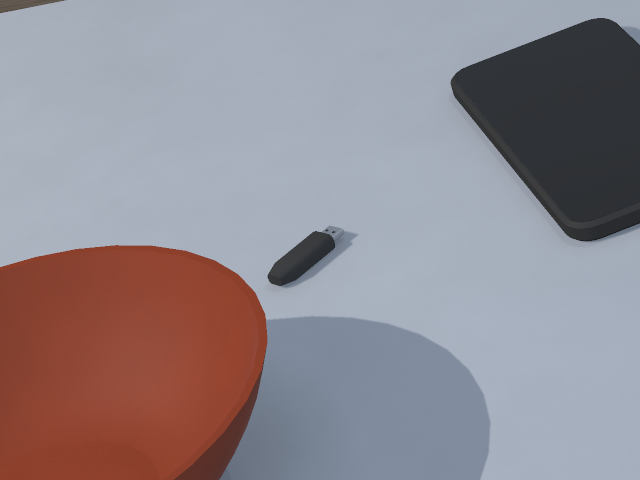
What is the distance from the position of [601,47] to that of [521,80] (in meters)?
0.035

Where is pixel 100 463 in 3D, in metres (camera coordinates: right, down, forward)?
(-0.074, 0.075, 0.743)

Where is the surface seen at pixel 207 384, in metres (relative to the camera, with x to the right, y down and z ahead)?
(-0.037, 0.048, 0.737)

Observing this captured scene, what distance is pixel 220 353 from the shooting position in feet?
2.408

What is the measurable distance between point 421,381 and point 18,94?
35.8 cm

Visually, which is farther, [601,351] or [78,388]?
[78,388]

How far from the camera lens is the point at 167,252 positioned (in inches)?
29.75

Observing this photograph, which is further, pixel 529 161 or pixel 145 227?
pixel 145 227

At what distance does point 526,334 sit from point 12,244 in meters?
0.253

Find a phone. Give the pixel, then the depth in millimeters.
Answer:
(566, 122), 843 millimeters

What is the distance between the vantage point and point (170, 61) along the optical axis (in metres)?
1.012

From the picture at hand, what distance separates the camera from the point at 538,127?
0.845 metres

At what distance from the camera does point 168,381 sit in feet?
2.470

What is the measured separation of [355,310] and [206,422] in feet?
0.277

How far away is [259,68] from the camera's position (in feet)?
3.213

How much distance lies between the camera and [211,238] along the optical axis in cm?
86.1

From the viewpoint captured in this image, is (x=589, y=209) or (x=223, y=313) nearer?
(x=223, y=313)

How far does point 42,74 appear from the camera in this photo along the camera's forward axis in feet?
3.414
